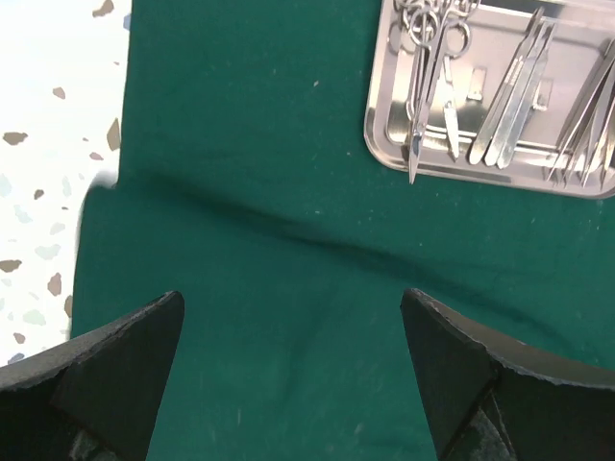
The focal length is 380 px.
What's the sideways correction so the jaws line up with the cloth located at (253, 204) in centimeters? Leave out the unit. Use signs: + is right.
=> -4
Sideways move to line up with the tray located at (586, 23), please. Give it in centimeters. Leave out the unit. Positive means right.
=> 24
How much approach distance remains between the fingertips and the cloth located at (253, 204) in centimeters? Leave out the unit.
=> 15
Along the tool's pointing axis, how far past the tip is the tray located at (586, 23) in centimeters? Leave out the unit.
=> 26
